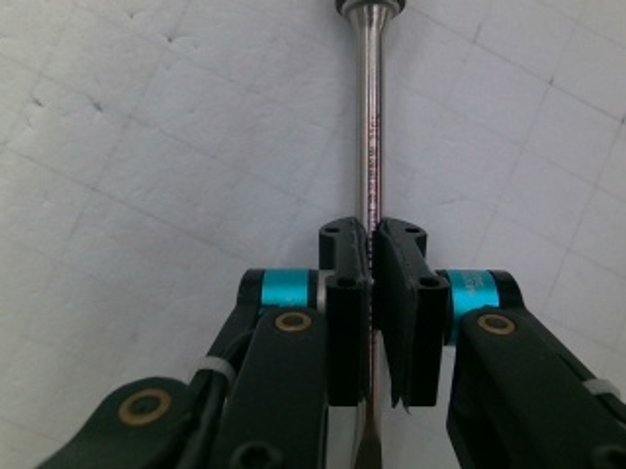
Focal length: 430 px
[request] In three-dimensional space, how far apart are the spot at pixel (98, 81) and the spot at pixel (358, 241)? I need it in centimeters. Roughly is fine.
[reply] 8 cm
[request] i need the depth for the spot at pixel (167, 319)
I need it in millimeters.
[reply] 108 mm
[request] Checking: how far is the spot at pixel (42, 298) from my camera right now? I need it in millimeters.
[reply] 107 mm
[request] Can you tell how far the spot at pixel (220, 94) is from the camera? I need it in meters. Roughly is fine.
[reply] 0.11 m
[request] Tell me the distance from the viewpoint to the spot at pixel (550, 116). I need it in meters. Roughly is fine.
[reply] 0.11 m
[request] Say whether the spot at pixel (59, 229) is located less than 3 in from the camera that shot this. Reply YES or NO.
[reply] NO
